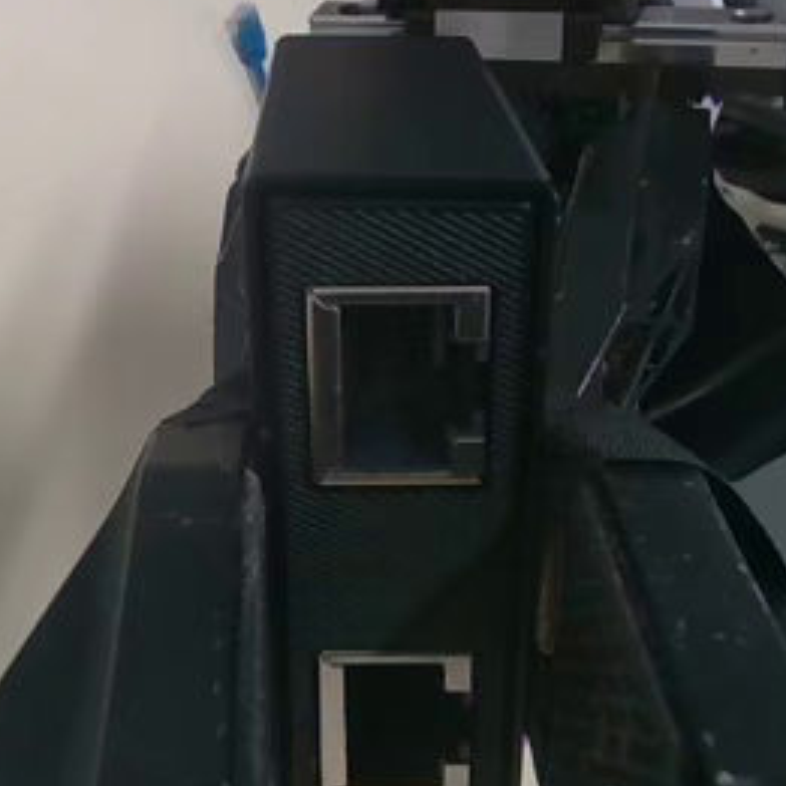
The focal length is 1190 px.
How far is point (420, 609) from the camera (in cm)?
8.5
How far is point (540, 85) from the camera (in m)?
0.158
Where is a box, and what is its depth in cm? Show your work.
Location: (396, 435)
Edges: (260, 450), (534, 450)
Size in pixels = 534 - 260 = 274 px
Physical size ≈ 1.9 cm
Distance = focal length * physical size / size in pixels = 1190 * 1.9 / 274 = 8.3 cm
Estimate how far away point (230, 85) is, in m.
0.516
